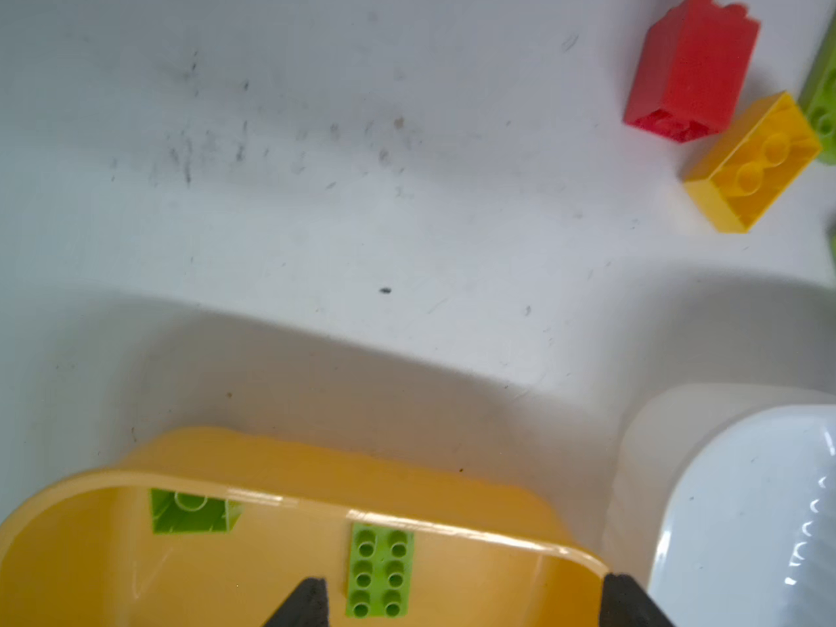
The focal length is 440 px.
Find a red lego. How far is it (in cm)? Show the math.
Position in the image: (698, 48)
Endpoints: (642, 50), (742, 81)
Span in pixels = √((742 - 642)² + (81 - 50)²) = 105 px
Actual span ≈ 4.2 cm
Depth = focal length · actual span / span in pixels = 440 · 4.2 / 105 = 17.6 cm
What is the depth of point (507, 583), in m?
0.248
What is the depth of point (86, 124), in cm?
17.4
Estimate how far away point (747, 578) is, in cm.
28.1
